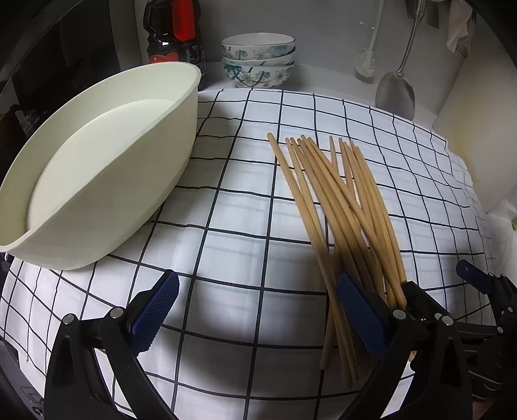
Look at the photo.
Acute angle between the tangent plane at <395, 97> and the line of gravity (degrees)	26 deg
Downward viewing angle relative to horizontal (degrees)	56 deg
